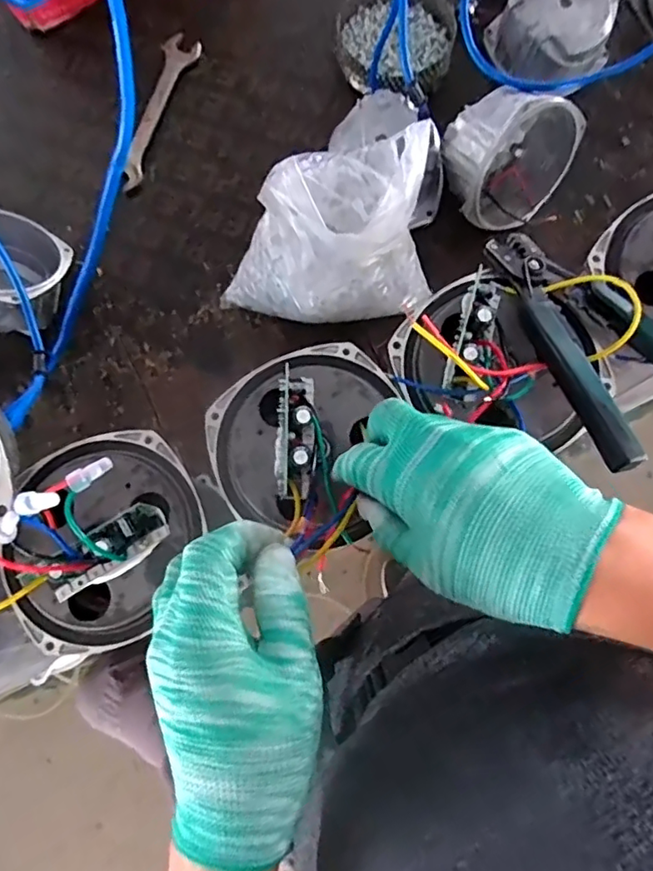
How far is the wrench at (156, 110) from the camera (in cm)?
67.4
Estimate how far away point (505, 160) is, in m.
0.544
